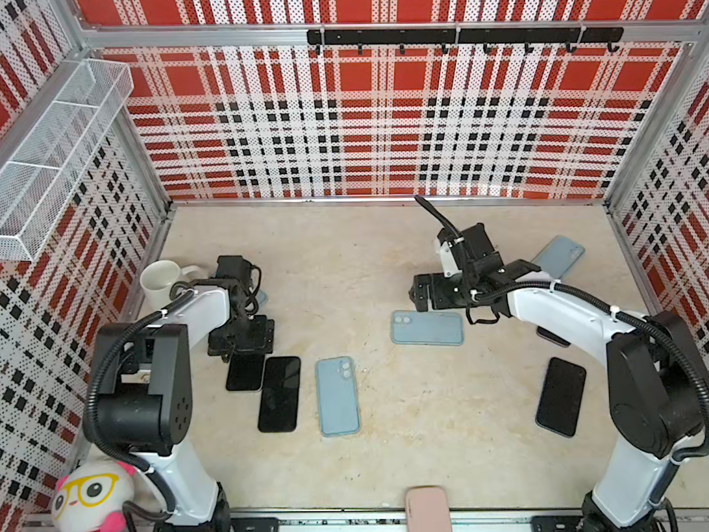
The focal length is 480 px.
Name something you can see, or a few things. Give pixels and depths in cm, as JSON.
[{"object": "white wire basket", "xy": [10, 219], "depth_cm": 69.5}, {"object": "black hook rail", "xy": [568, 37], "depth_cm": 89.9}, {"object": "black phone", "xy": [554, 406], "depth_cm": 90.4}]
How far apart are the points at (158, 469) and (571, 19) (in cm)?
99.9
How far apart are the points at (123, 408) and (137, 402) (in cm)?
1.5
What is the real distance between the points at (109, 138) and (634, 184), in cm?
124.0
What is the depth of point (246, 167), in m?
1.206
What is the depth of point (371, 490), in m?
0.804
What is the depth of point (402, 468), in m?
0.826
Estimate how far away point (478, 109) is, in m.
1.081
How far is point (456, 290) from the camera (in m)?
0.801
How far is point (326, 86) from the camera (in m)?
1.026
